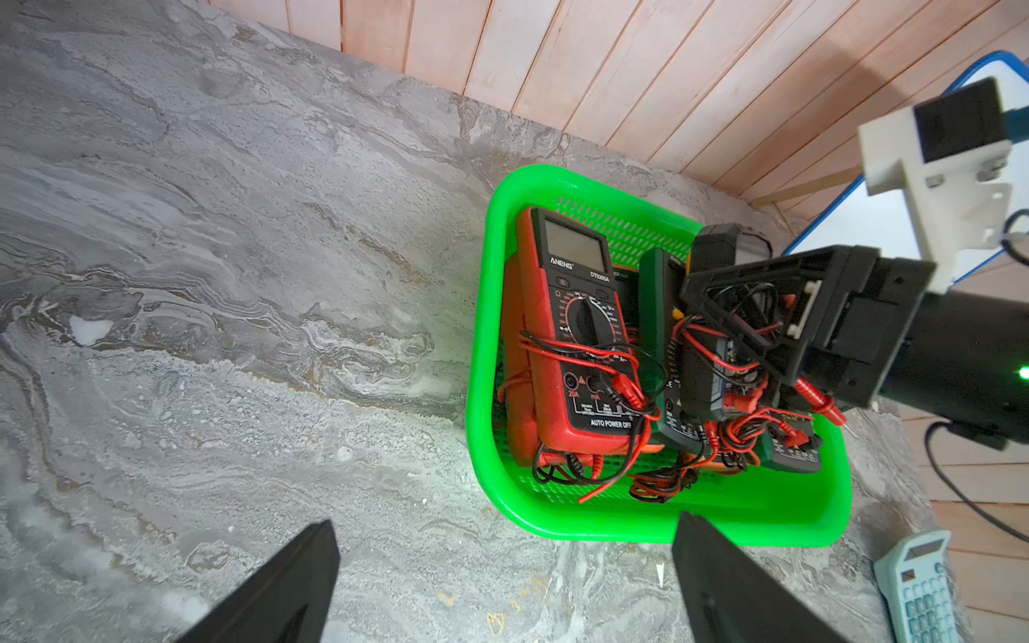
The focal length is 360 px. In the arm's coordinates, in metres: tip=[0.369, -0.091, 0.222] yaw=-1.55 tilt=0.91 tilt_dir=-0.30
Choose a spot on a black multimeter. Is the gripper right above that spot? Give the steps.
Black multimeter: at (717, 247)
Spot straight below the gripper: (402, 498)
Error right in the picture: about 0.179 m
Error up in the picture: about 0.155 m
Picture right, in the arm's axes = (cos(yaw), sin(yaw)) = (cos(-1.55), sin(-1.55)) = (0.021, -1.000)
Picture up, in the arm's axes = (-sin(yaw), cos(yaw)) = (1.000, 0.021)
Move = error right * picture right + error up * picture up = 0.179 * (0.021, -1.000) + 0.155 * (1.000, 0.021) = (0.159, -0.176) m
New position = tip + move = (0.369, -0.091) + (0.159, -0.176) = (0.528, -0.267) m
Distance to move = sqrt(0.159^2 + (-0.176)^2) = 0.237 m
Lined up (within 0.02 m)? 0.237 >= 0.02, so no
